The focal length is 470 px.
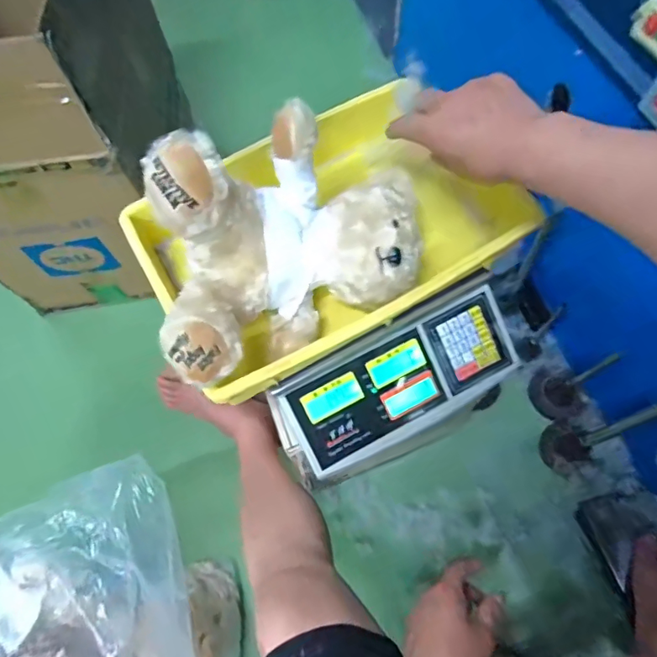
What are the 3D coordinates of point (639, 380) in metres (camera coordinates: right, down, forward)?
(0.572, 0.095, 0.868)

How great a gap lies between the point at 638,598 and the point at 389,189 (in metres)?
0.777

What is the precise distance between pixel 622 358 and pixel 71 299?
1127mm

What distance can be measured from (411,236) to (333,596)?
0.387m

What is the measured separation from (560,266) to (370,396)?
62.9 cm

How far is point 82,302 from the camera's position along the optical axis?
1.041 meters

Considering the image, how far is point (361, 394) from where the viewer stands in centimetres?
49.6

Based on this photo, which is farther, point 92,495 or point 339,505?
point 339,505

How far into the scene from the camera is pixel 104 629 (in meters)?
0.556

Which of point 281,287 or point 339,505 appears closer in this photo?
point 281,287

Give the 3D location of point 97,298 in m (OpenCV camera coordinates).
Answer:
(-0.497, -0.064, 1.019)

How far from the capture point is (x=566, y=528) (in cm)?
84.4

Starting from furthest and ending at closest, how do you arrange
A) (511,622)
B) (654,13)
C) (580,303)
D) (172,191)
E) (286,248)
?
1. (580,303)
2. (511,622)
3. (654,13)
4. (286,248)
5. (172,191)

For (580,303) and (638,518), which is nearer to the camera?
(638,518)

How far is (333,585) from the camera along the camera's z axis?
529mm

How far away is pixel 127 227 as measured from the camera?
470 millimetres

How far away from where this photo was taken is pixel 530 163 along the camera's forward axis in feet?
1.155

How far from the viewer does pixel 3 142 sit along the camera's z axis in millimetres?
916

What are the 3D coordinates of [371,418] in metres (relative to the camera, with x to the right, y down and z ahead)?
(0.047, 0.097, 0.508)

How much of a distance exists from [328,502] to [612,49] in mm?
863

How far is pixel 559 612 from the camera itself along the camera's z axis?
79.6 cm

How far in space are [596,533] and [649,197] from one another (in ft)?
2.472

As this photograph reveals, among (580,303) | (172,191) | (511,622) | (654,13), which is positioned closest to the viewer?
(172,191)
